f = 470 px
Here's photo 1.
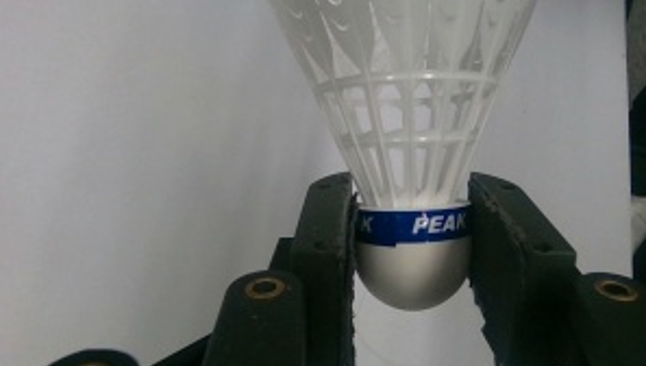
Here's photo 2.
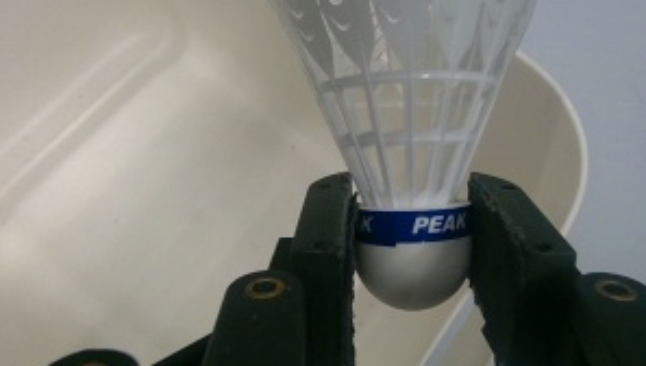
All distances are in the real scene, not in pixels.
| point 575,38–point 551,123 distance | 22.2 centimetres |
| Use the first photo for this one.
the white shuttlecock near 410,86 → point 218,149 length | 16.2 centimetres |
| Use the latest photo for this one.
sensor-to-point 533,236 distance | 7.4 centimetres |
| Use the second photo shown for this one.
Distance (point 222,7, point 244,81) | 5.1 centimetres |
